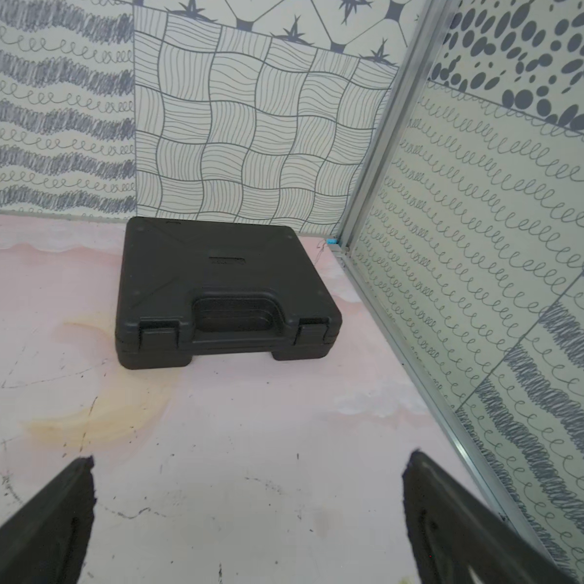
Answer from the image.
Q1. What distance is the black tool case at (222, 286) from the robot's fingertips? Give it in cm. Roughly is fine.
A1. 26 cm in a straight line.

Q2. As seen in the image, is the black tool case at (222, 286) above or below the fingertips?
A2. In the image, the black tool case at (222, 286) is above the fingertips.

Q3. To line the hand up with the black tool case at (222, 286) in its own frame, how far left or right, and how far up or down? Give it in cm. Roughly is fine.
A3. Move the gripper 3 cm to the left and 7 cm down.

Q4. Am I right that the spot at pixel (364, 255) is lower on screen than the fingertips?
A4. No.

